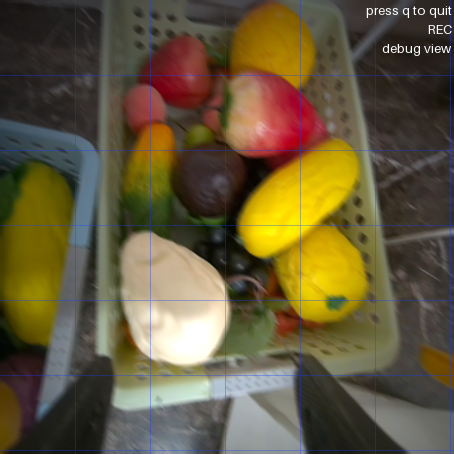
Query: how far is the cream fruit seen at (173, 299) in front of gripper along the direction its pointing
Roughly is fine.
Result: 5 cm
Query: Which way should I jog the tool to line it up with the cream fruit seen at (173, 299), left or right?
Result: left
